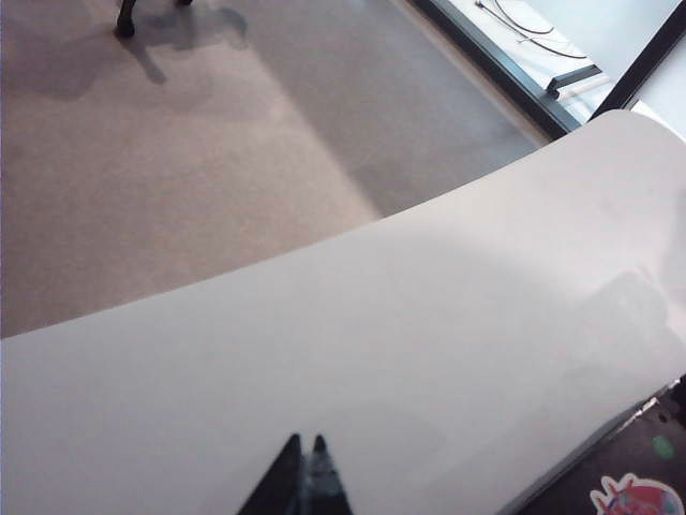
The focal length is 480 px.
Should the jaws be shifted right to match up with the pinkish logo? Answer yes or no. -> Yes.
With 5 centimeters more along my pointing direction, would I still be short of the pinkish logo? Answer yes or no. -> Yes.
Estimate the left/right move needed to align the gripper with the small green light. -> Right by 15.3 centimeters.
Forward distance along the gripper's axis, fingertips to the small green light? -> 9.2 centimeters.
